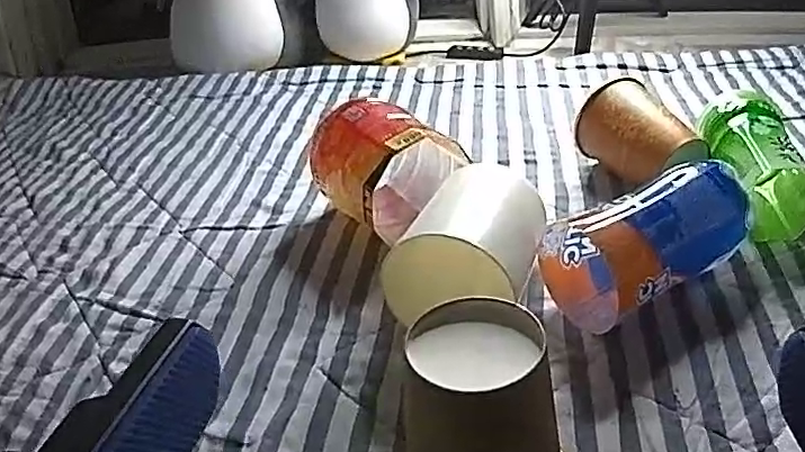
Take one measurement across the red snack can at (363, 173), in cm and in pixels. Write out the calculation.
True size ~ 8.5 cm
Edges: (333, 207), (415, 118)
Apparent size = sqrt((415 - 333)**2 + (207 - 118)**2) = 121 px
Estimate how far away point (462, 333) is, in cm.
26.2
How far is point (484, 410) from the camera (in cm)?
23.3
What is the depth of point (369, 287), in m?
0.42
